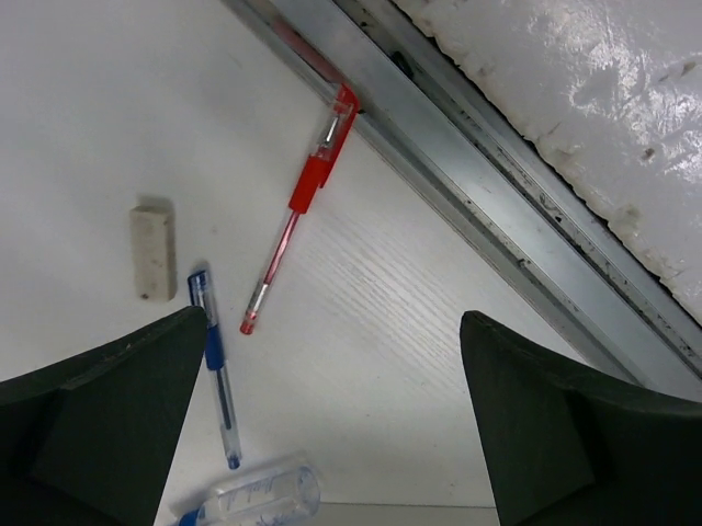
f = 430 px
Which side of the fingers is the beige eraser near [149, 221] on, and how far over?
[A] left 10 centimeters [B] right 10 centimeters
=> [A] left 10 centimeters
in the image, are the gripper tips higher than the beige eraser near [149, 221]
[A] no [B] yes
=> [A] no
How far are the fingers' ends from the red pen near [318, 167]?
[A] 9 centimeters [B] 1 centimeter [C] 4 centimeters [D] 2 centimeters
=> [A] 9 centimeters
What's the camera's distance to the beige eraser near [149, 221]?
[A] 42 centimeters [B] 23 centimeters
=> [B] 23 centimeters
